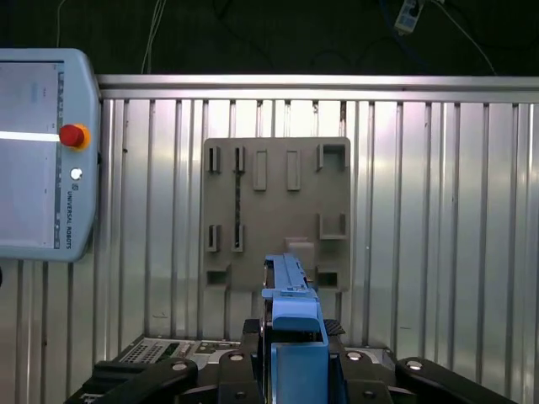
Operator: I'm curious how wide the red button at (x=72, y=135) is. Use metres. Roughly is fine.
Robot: 0.03 metres or so.
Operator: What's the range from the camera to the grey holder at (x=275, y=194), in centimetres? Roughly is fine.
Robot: Maybe 47 centimetres.
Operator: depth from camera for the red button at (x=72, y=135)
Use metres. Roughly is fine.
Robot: Its depth is about 0.43 metres.
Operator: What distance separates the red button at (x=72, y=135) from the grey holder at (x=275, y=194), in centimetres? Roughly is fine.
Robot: Looks like 28 centimetres.
